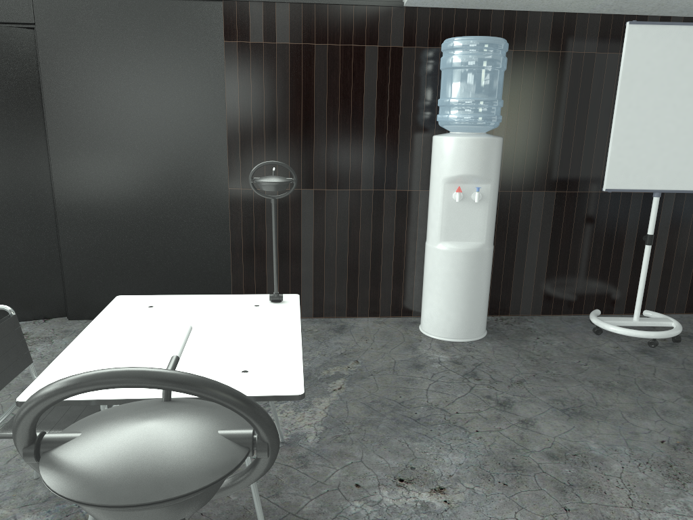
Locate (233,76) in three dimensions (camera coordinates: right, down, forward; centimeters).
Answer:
(-69, -111, 365)

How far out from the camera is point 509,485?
7.50 feet

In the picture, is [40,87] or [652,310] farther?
[652,310]

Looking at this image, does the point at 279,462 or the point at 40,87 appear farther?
the point at 40,87

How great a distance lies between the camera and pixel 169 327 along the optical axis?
1.97 metres

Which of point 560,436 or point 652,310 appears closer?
point 560,436

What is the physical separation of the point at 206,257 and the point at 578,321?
8.44 ft

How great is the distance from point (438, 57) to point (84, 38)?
2.13 m

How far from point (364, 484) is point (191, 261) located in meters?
2.15

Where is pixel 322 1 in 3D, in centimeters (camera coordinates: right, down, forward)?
(-14, -155, 360)

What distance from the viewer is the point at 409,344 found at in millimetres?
3665

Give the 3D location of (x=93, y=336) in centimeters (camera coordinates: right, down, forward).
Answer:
(-79, 24, 188)

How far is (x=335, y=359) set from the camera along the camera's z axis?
3408 mm

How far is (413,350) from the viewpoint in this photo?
3.57 metres

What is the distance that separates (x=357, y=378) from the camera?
3.17 meters

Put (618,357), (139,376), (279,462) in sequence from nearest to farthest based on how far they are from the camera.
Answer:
1. (139,376)
2. (279,462)
3. (618,357)

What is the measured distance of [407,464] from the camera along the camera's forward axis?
2.40 m

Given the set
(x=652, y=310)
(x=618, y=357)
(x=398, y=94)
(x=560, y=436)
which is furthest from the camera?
(x=652, y=310)

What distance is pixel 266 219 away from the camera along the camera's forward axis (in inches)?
153

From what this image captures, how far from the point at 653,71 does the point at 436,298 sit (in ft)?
5.98

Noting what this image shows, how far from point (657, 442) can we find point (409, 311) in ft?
6.08

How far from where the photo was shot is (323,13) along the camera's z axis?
11.9ft

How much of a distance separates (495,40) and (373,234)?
139 centimetres
